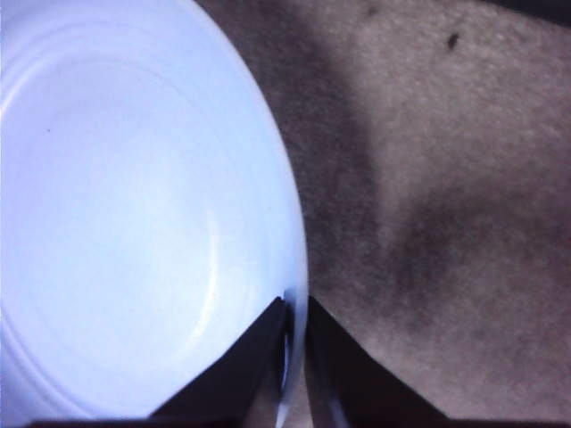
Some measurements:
What's the depth of the surface at (343, 241) in this frame?
That's 4.9in.
Pick the farther one: the plate at (135, 224) or the surface at (426, 335).
The plate at (135, 224) lies farther out.
What is the Euclidean distance between the plate at (135, 224) and the surface at (300, 285)?
About 2.8in apart.
